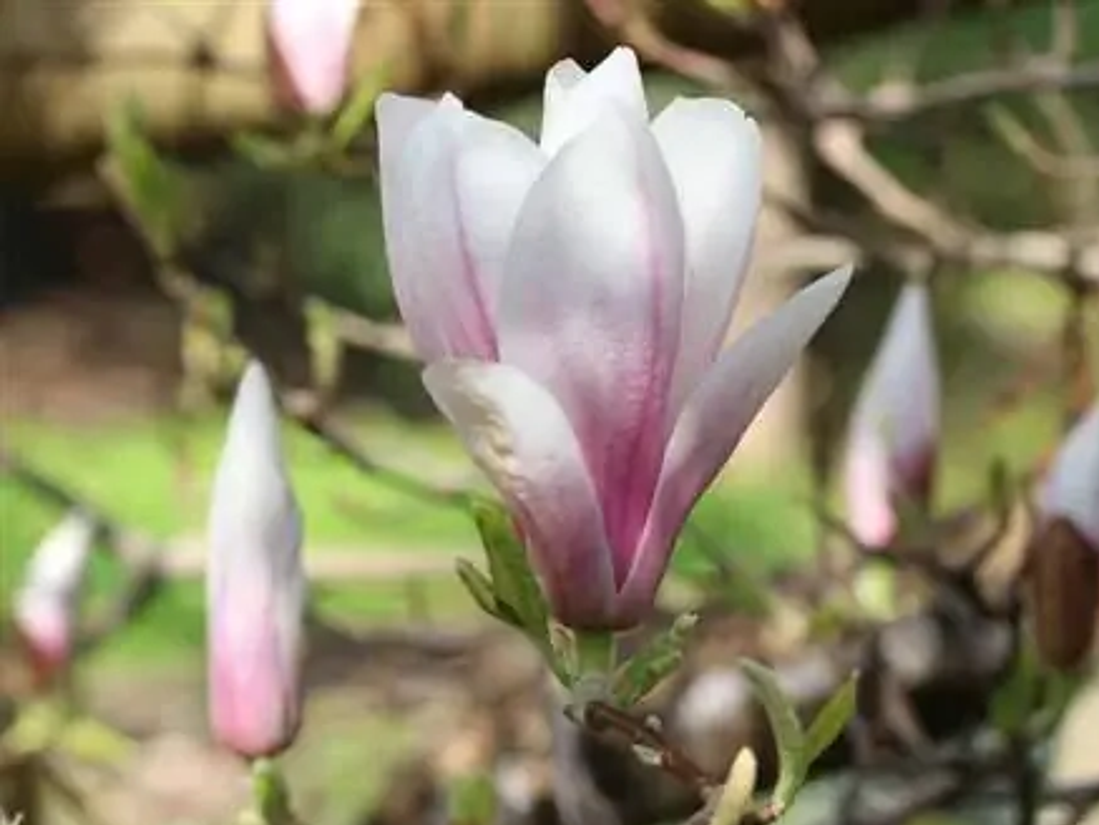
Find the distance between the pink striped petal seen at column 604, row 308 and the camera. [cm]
Roughly 63.9 centimetres.
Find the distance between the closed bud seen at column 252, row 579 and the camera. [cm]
Roughly 76.3 centimetres.
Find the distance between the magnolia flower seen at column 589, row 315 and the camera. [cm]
Roughly 63.9 centimetres.
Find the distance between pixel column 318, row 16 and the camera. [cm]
Roughly 92.6 centimetres.
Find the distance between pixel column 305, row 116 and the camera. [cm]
Roughly 96.8 centimetres.
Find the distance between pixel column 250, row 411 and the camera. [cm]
Roughly 74.9 centimetres.
